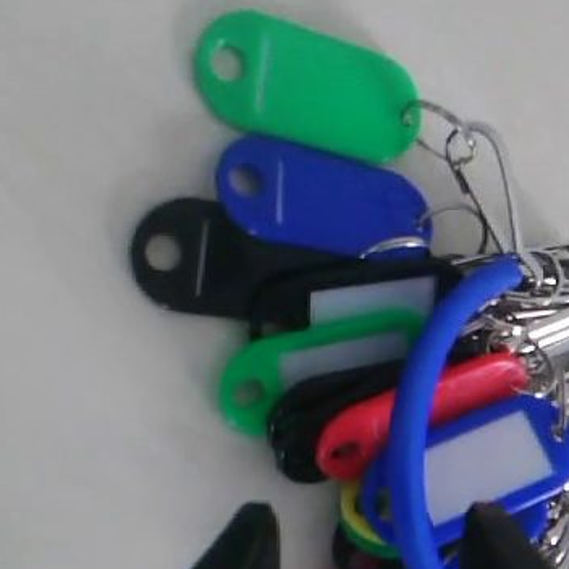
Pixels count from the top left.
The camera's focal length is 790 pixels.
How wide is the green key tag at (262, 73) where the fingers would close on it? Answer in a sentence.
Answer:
The estimated width of the green key tag at (262, 73) is 2.2 cm.
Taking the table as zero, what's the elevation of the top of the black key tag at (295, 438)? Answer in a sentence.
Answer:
Measured up from the table, the highest point of the black key tag at (295, 438) is at 1.6 cm.
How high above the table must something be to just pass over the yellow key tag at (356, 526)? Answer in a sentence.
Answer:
The top of the yellow key tag at (356, 526) is 1.7 cm above the table.
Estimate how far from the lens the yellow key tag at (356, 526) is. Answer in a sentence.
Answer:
The camera is separated from the yellow key tag at (356, 526) by 16.1 cm.
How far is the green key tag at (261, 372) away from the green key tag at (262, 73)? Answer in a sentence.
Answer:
Between the green key tag at (261, 372) and the green key tag at (262, 73), the distance is 5.7 cm.
